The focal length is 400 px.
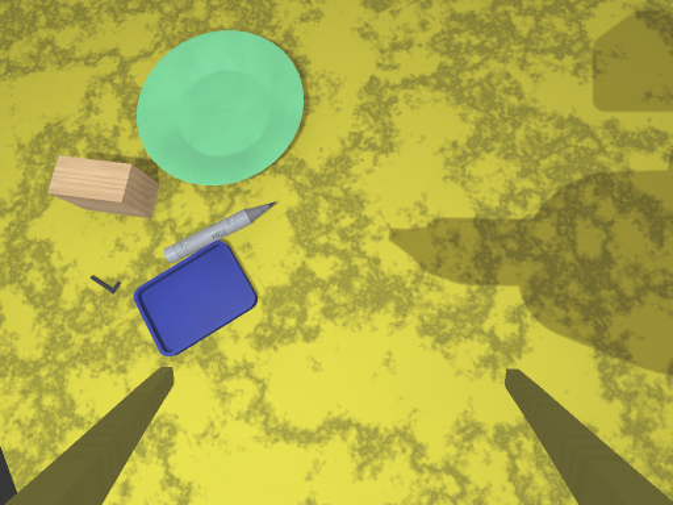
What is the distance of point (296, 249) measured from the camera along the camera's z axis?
45.9 centimetres

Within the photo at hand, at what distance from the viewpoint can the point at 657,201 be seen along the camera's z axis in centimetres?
44.0

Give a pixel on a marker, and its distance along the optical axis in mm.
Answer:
[213,233], 450 mm

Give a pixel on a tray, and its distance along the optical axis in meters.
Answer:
(195, 299), 0.452 meters

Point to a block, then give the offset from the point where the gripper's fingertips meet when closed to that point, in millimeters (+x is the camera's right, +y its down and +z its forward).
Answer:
[104, 186], offset (-246, -111, 293)

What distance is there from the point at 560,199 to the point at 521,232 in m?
0.059

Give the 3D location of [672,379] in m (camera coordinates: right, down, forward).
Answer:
(0.336, 0.127, 0.404)

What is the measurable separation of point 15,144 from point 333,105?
40.6cm

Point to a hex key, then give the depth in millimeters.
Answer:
(105, 286), 461 millimeters

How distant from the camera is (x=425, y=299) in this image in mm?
437

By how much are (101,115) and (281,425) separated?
438 millimetres

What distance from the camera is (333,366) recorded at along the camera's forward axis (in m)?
0.430

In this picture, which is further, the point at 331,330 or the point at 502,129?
the point at 502,129

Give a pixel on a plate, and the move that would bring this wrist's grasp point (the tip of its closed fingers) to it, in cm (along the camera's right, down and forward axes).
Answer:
(220,108), offset (-14.4, -21.8, 36.3)

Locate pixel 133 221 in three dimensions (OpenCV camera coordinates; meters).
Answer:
(-0.241, -0.037, 0.479)

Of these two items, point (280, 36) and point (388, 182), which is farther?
point (280, 36)

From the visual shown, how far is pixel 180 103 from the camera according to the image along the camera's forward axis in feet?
1.648

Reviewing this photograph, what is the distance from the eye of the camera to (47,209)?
0.491m

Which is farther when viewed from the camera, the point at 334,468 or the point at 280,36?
the point at 280,36

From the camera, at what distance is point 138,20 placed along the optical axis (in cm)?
53.7

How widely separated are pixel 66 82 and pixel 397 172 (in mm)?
445

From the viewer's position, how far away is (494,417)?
0.409 m
